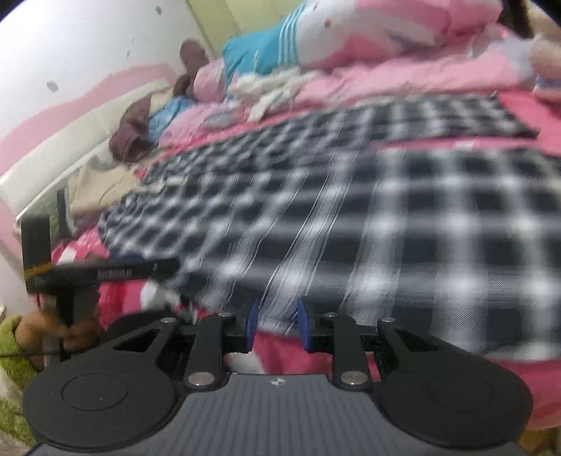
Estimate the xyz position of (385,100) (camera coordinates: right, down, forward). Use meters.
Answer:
(0.230, -0.306, 0.470)

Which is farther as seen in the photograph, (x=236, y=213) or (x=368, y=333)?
(x=236, y=213)

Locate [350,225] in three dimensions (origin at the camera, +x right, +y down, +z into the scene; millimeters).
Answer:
(63, -15, 222)

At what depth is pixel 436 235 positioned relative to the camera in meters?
0.173

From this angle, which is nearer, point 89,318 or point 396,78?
point 89,318

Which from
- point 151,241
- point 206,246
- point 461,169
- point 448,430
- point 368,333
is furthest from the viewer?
point 151,241

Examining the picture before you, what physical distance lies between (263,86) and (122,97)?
984mm

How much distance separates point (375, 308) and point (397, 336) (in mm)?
87

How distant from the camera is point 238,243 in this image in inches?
10.62

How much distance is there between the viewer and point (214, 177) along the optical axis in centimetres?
44.4

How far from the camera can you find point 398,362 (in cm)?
6.0

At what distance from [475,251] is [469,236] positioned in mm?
15

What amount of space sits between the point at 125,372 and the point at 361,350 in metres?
0.067

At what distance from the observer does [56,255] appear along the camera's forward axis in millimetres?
598

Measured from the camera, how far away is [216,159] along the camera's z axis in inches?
22.68

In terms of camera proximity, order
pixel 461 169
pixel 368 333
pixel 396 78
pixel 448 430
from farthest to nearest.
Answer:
pixel 396 78
pixel 461 169
pixel 368 333
pixel 448 430

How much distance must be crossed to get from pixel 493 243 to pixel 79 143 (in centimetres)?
143.0

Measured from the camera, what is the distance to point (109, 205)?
0.665 metres

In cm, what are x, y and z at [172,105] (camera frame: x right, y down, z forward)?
(-53.6, -69.6, 111.7)

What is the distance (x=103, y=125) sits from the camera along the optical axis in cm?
102.3

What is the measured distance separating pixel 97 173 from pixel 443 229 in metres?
0.990

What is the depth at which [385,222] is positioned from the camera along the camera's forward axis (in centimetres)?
20.6

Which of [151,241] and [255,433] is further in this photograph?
[151,241]
